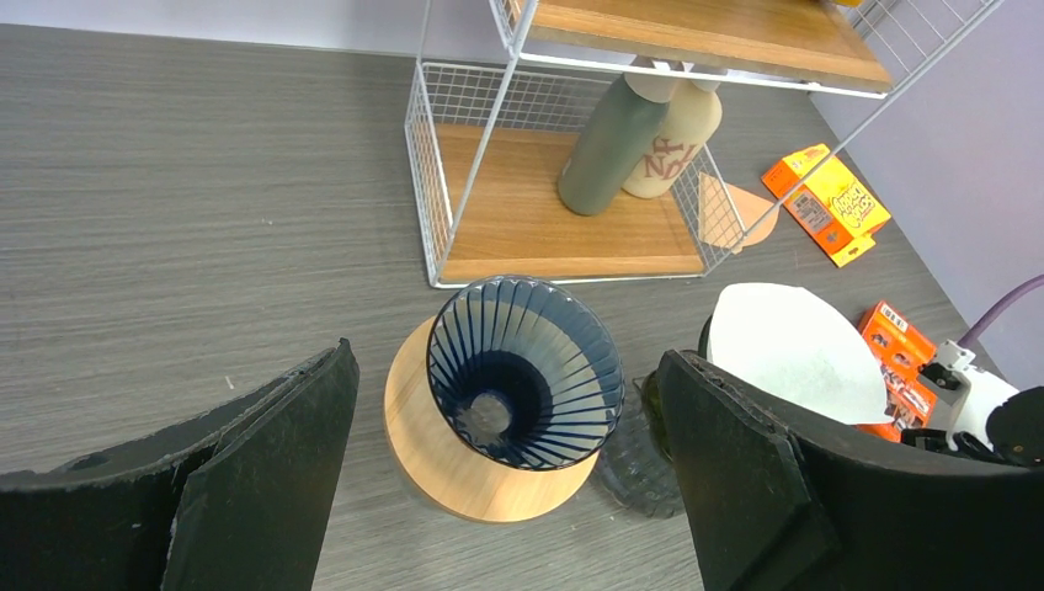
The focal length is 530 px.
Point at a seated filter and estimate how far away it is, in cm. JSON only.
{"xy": [523, 360], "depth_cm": 29.3}
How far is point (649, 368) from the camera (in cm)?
50.0
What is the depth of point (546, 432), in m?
0.271
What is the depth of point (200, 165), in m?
0.459
